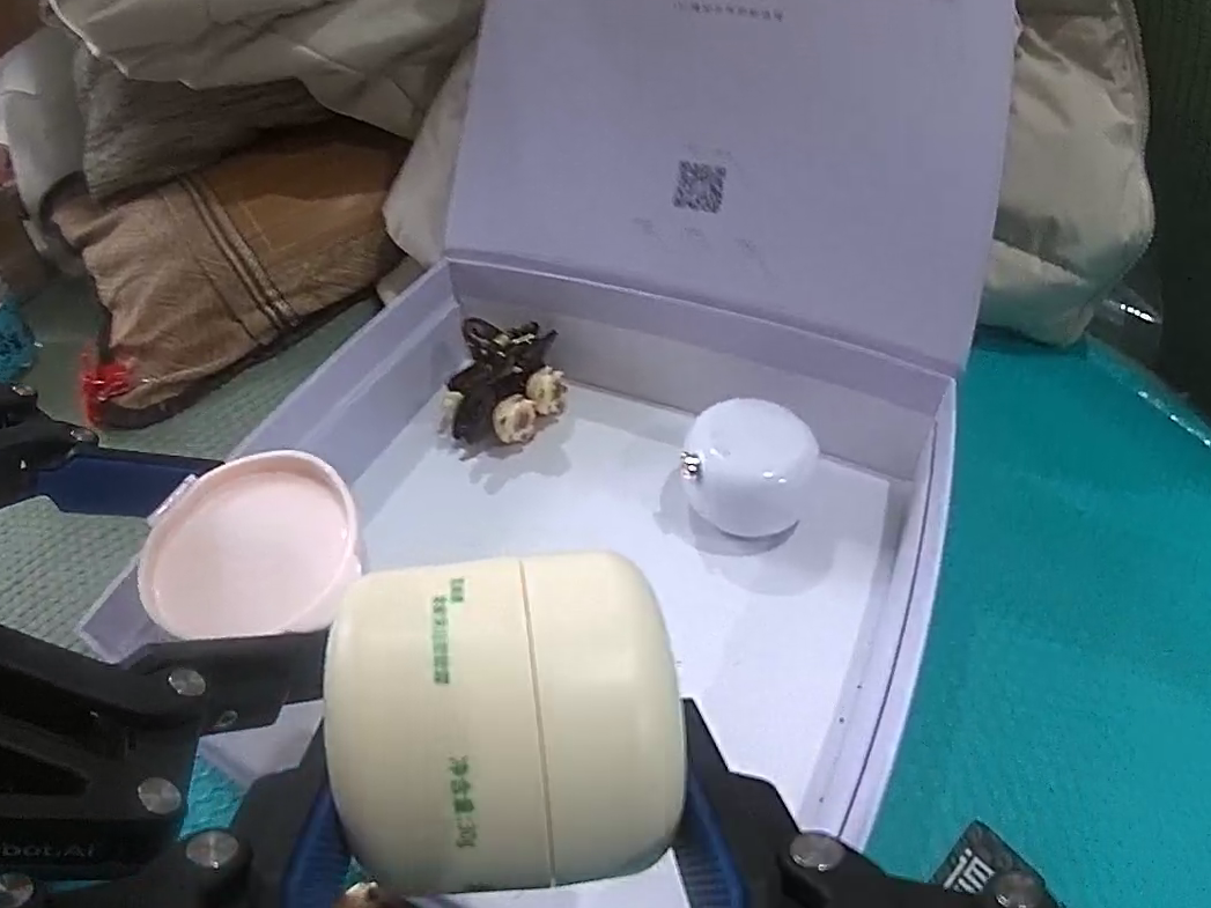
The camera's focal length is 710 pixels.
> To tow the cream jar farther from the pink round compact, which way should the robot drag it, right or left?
right
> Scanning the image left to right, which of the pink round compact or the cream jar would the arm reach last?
the cream jar
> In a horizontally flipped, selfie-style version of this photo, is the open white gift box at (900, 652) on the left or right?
left
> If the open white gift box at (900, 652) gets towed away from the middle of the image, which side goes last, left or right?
left
